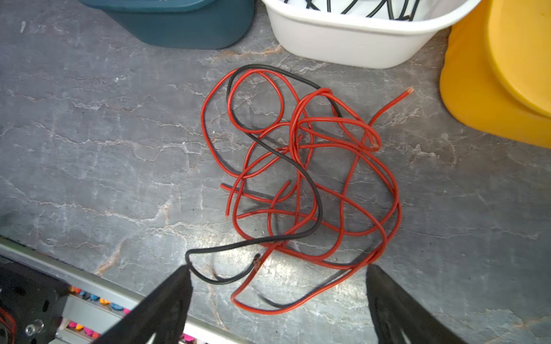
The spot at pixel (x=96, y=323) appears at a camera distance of 8 inches.
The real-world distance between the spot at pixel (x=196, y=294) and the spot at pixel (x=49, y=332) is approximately 6 inches.
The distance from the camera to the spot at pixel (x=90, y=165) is 8 inches.
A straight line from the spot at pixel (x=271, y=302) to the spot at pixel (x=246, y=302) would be 1 inch long.
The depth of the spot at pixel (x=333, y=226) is 7 inches.
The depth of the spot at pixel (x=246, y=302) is 7 inches.
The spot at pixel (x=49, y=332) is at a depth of 8 inches.
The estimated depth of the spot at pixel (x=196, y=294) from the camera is 7 inches.
